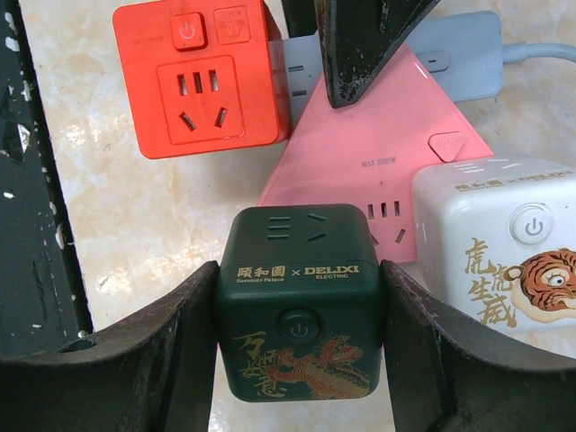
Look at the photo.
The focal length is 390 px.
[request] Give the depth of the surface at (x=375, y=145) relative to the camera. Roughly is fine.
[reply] Somewhere near 7 inches.
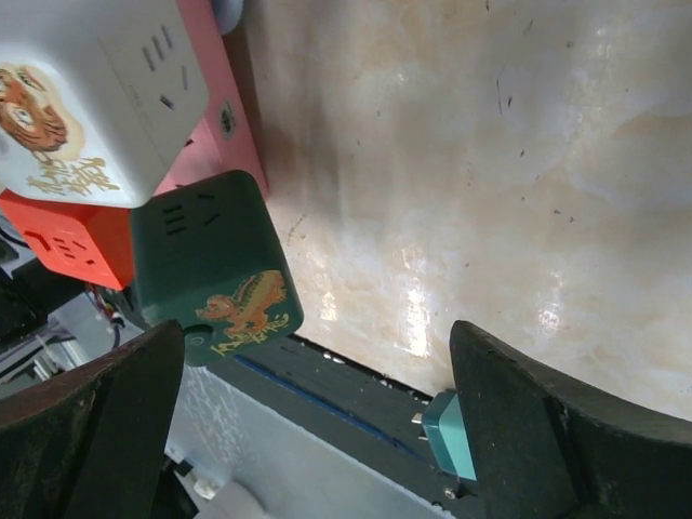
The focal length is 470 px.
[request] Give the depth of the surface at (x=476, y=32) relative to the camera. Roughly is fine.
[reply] Somewhere near 6 inches.
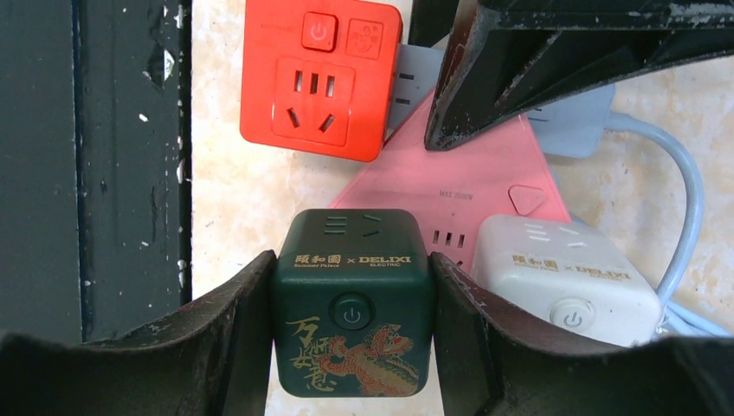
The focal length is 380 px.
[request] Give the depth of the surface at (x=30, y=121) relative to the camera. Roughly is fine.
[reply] Somewhere near 9 inches.
